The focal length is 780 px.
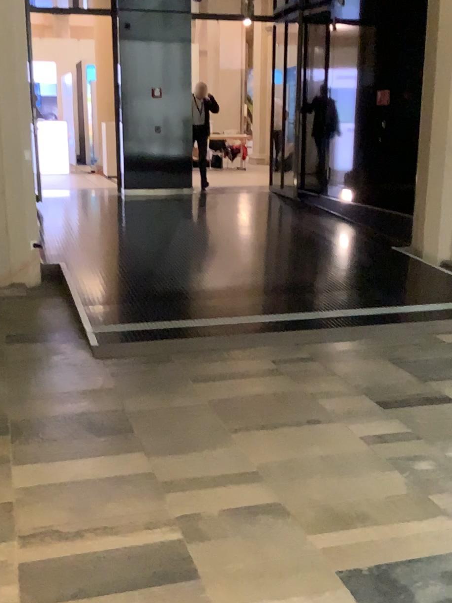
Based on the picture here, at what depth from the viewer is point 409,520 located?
3.03m

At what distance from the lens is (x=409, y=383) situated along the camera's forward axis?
15.1ft

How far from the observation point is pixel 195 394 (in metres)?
4.43

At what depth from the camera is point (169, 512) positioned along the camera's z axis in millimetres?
3107

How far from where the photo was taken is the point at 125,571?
2695 millimetres

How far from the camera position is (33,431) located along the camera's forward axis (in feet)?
12.7

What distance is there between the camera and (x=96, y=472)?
3454mm

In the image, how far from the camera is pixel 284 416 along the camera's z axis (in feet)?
13.5

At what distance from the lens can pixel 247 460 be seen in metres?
3.58
